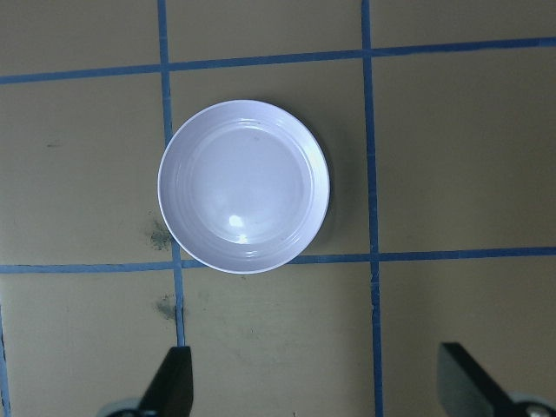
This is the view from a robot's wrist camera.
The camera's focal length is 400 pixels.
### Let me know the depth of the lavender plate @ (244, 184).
roughly 48.1 centimeters

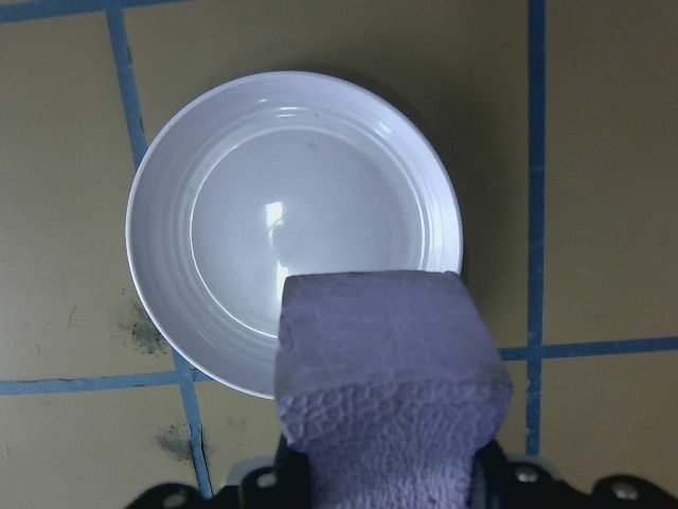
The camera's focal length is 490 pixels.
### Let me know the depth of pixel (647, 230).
roughly 30.5 centimeters

